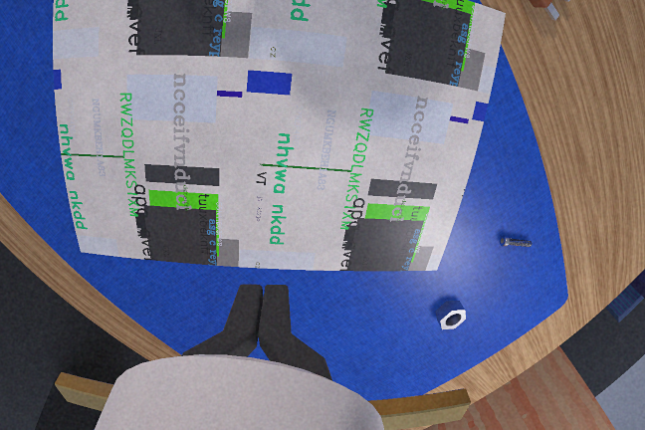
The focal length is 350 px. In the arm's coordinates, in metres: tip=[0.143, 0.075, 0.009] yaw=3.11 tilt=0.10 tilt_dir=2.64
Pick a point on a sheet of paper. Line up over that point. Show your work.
Sheet of paper: at (267, 112)
Going straight down, the gripper lands at: (265, 178)
Gap right in the picture ≈ 0.004 m
Gap up in the picture ≈ 0.044 m
Picture right, in the arm's axes = (cos(yaw), sin(yaw)) = (cos(3.11), sin(3.11)) = (-1.000, 0.032)
Picture up, in the arm's axes = (-sin(yaw), cos(yaw)) = (-0.032, -1.000)
Move = gap right × picture right + gap up × picture up = 0.004 × (-1.000, 0.032) + 0.044 × (-0.032, -1.000) = (-0.005, -0.044) m
New position = tip + move = (0.143, 0.075) + (-0.005, -0.044) = (0.138, 0.031) m
Distance to move = √((-0.005)² + (-0.044)²) = 0.044 m
Already lined up (within 0.02 m)? 0.044 ≥ 0.02, so no
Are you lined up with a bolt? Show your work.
Bolt: at (514, 242)
Going straight down, the gripper lands at: (265, 178)
Gap right in the picture ≈ 0.208 m
Gap up in the picture ≈ -0.068 m
Picture right, in the arm's axes = (cos(yaw), sin(yaw)) = (cos(3.11), sin(3.11)) = (-1.000, 0.032)
Picture up, in the arm's axes = (-sin(yaw), cos(yaw)) = (-0.032, -1.000)
Move = gap right × picture right + gap up × picture up = 0.208 × (-1.000, 0.032) + (-0.068) × (-0.032, -1.000) = (-0.206, 0.075) m
New position = tip + move = (0.143, 0.075) + (-0.206, 0.075) = (-0.063, 0.150) m
Distance to move = √((-0.206)² + 0.075²) = 0.219 m
Lined up (within 0.02 m)? 0.219 ≥ 0.02, so no
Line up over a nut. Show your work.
Nut: at (450, 310)
Going straight down, the gripper lands at: (265, 178)
Gap right in the picture ≈ 0.155 m
Gap up in the picture ≈ -0.133 m
Picture right, in the arm's axes = (cos(yaw), sin(yaw)) = (cos(3.11), sin(3.11)) = (-1.000, 0.032)
Picture up, in the arm's axes = (-sin(yaw), cos(yaw)) = (-0.032, -1.000)
Move = gap right × picture right + gap up × picture up = 0.155 × (-1.000, 0.032) + (-0.133) × (-0.032, -1.000) = (-0.151, 0.138) m
New position = tip + move = (0.143, 0.075) + (-0.151, 0.138) = (-0.008, 0.213) m
Distance to move = √((-0.151)² + 0.138²) = 0.205 m
Already lined up (within 0.02 m)? 0.205 ≥ 0.02, so no
